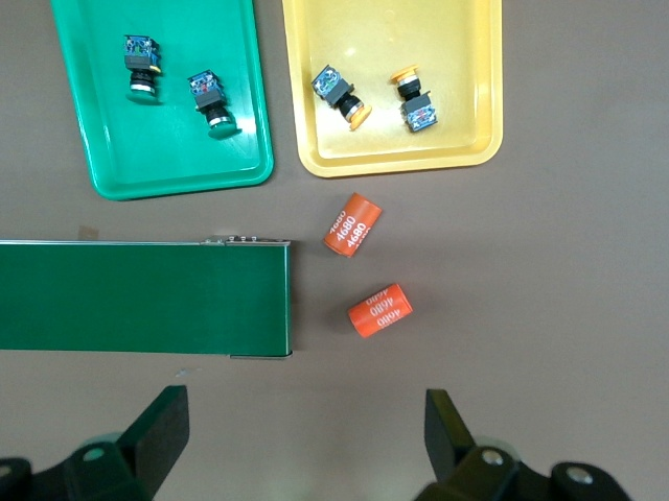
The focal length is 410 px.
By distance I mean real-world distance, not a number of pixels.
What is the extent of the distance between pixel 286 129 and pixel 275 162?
0.151 feet

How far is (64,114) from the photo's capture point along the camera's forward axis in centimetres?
55.4

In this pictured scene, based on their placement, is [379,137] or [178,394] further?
[379,137]

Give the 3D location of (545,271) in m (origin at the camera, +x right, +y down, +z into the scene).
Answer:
(0.295, 0.028, 0.570)

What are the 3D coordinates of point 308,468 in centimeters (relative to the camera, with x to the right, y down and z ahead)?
(-4.5, 34.7, 64.5)

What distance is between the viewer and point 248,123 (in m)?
0.55

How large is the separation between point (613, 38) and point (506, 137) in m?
0.17

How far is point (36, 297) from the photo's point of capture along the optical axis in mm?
533

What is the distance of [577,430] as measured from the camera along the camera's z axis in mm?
615

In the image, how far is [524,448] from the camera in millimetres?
624

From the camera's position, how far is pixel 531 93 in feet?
1.72

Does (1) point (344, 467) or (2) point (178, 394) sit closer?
(2) point (178, 394)

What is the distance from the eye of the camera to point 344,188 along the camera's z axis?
559mm

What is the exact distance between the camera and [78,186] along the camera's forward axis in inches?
22.54

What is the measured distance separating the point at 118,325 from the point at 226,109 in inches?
12.74

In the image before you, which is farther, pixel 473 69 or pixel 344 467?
pixel 344 467

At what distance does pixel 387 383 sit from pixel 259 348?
20.6 centimetres

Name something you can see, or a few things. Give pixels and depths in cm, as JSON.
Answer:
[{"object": "green tray", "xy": [158, 157], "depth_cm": 56.1}, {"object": "yellow tray", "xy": [418, 151], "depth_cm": 54.6}, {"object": "long dark-green conveyor belt", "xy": [137, 297], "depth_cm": 52.8}]
